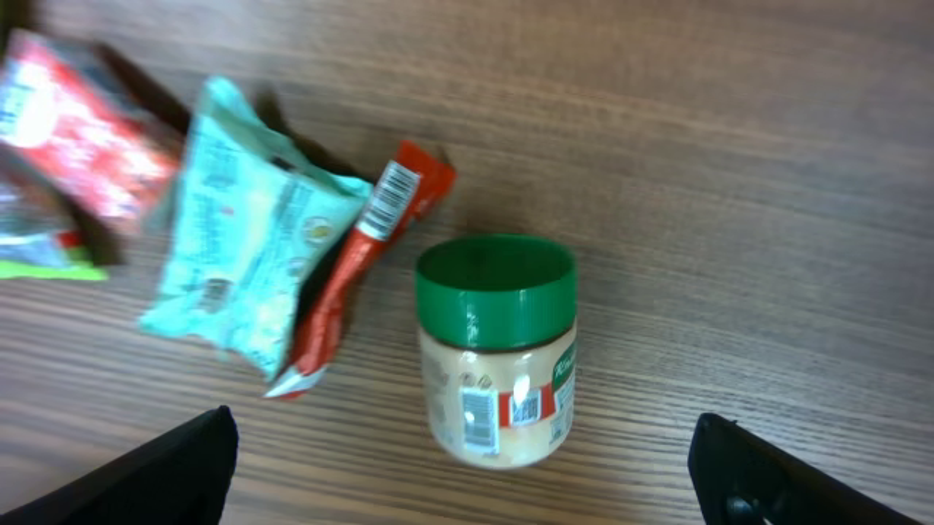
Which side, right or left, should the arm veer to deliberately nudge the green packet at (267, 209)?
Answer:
left
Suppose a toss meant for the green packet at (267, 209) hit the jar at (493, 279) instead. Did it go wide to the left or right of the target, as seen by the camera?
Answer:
right
